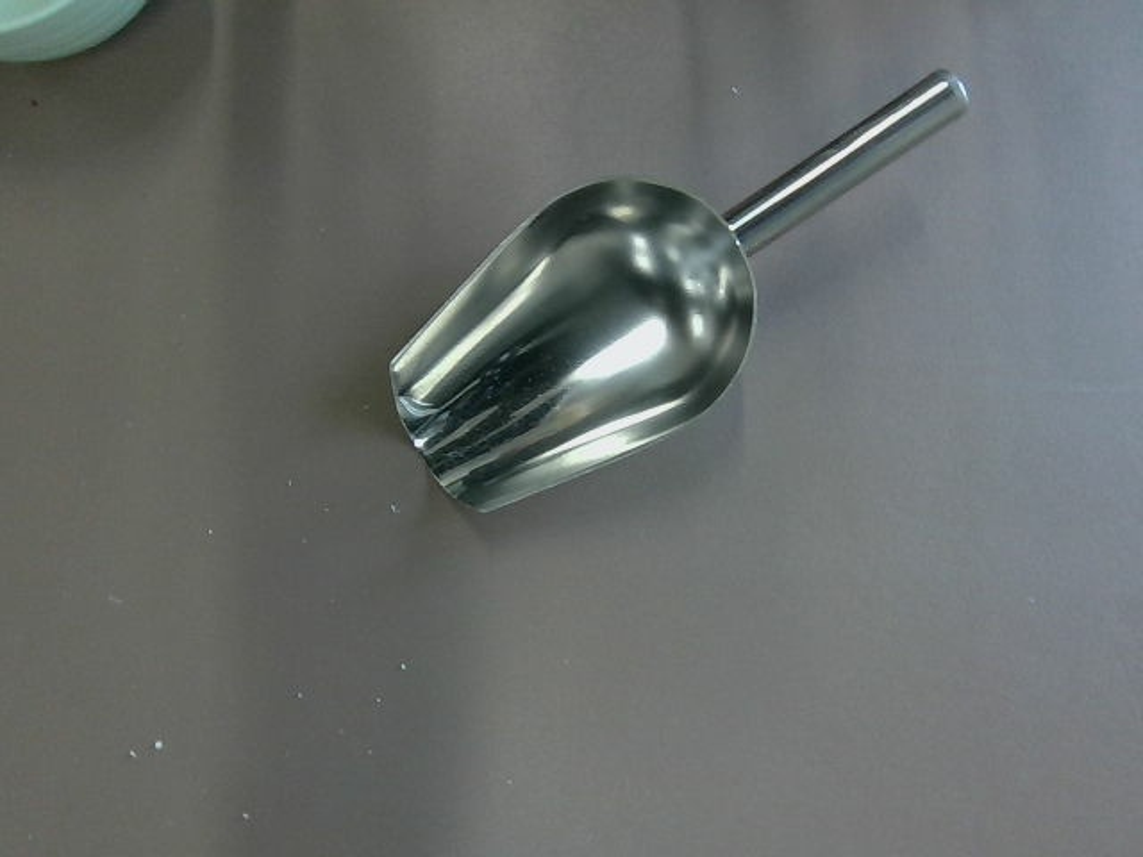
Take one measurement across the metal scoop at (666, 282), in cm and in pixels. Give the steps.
Physical span ~ 24.2 cm
Opposite edges: (412, 444), (965, 92)
Span in pixels = sqrt((965 - 412)**2 + (444 - 92)**2) = 656 px
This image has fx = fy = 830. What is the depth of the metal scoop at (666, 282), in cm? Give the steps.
Depth = focal length * physical span / span in pixels = 830 * 24.2 / 656 = 30.6 cm
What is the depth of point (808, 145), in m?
0.348
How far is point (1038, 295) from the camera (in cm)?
34.1
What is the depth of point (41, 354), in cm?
34.5
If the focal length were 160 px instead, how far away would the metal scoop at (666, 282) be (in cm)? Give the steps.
Depth = focal length * physical span / span in pixels = 160 * 24.2 / 656 = 5.9 cm
